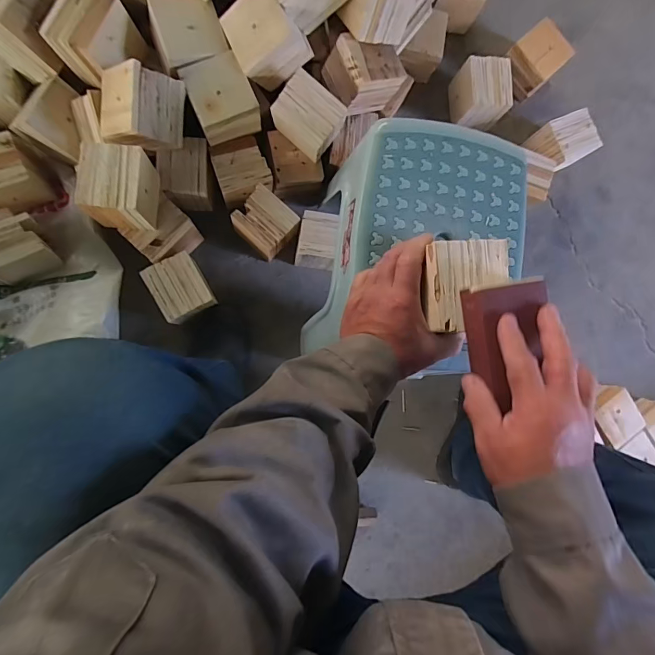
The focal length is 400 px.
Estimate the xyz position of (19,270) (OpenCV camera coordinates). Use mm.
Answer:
(-511, -95, 665)

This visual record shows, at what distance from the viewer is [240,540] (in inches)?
8.56

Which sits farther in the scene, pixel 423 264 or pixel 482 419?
pixel 423 264

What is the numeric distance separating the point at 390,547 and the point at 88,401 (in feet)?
2.310

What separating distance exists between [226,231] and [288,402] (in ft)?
1.732

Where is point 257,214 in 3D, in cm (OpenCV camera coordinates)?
(-11.8, -19.2, 67.9)

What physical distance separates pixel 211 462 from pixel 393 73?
66.6cm

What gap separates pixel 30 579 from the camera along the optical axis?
0.668 feet

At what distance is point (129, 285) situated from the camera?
69.3cm

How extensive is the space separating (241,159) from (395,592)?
0.847m

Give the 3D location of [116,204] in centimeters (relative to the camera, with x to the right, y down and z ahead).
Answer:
(-29.7, -17.3, 56.6)

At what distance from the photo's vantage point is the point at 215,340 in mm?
726

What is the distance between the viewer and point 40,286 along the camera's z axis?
2.261 ft

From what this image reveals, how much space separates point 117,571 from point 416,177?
18.74 inches

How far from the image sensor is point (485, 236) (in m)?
0.506

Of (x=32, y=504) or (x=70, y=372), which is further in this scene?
(x=70, y=372)

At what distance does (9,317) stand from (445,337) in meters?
0.723

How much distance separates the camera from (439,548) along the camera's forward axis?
0.781 m

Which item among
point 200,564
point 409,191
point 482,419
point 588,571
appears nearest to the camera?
point 200,564

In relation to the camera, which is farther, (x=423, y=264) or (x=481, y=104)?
(x=481, y=104)

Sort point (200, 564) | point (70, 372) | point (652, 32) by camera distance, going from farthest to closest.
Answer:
point (652, 32) → point (70, 372) → point (200, 564)

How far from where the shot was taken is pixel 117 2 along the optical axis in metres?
0.593

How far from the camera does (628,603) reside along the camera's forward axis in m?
0.266
